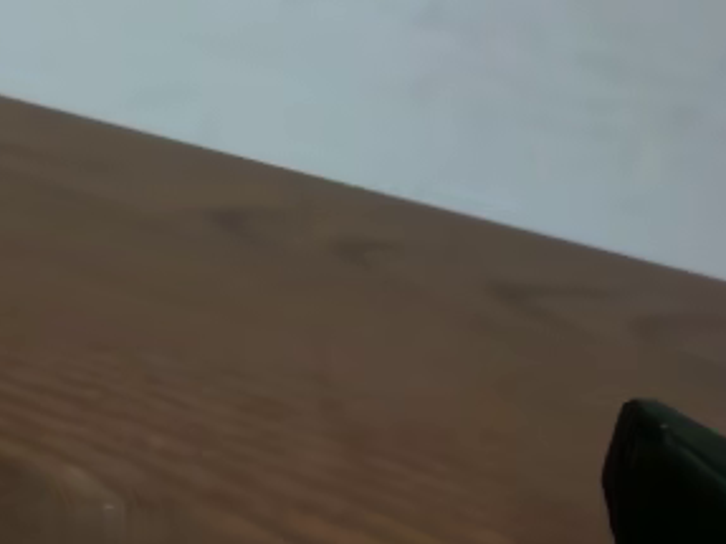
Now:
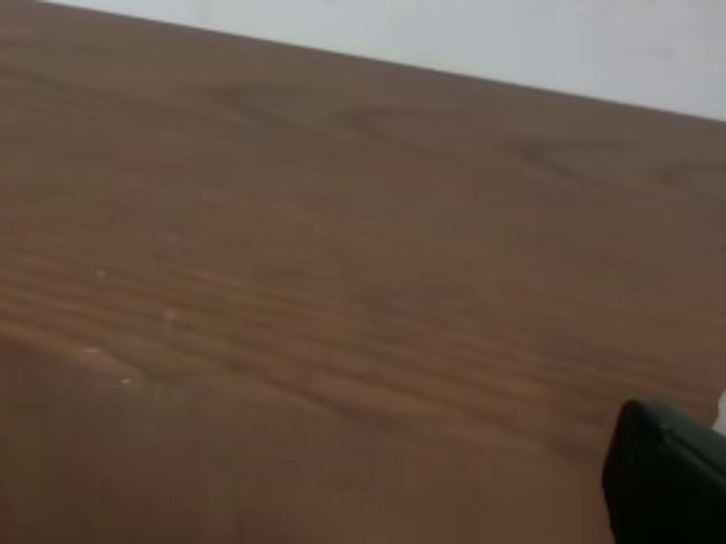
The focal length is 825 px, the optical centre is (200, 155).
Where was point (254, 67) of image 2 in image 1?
[251, 189]
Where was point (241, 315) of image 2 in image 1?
[224, 445]
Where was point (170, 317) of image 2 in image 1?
[155, 443]
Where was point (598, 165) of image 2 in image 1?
[577, 312]
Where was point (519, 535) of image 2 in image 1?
out of view
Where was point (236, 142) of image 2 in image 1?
[230, 266]
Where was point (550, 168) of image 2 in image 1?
[530, 312]
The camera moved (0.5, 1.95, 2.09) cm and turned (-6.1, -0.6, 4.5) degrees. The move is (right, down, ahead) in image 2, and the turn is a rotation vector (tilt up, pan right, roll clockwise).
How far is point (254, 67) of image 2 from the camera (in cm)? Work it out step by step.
Same point in image 1: (251, 189)
Lens distortion: small
With the camera's turn undone = (251, 189) rotated by (6.1, 0.6, -4.5) degrees = (259, 97)
Shift in y = 97 − 67 = 30 px
Pixels from centre = 97 − 155 = -58 px
Depth = (focal length × move down − pixels from centre × move ahead) / shift = (825 × 1.95 − (-58) × 2.09) / 30 = (1608.75 − (-121.22)) / 30 = 1729.97 / 30 = 57.7 cm
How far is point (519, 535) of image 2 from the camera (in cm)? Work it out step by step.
Same point in image 1: out of view, so can't triangulate
Estimated depth ≈ 28.1 cm
